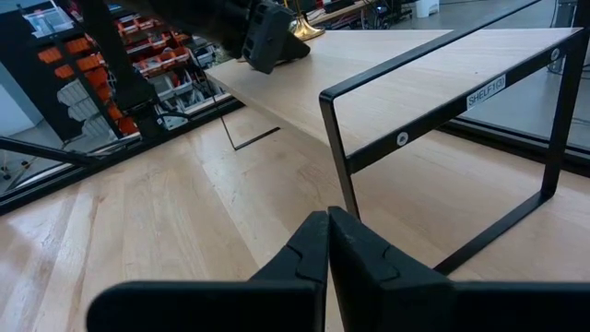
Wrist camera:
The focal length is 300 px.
Input: Range to point x=64, y=136?
Output: 3.02 m
Input: Is point x=182, y=100 at a shallower depth than point x=565, y=180?
Output: no
Input: Find which of point x=165, y=53 and point x=192, y=203 lies farther from the camera.
Output: point x=165, y=53
Input: What's the z-distance of point x=37, y=57 from the camera?
Output: 2.58 m
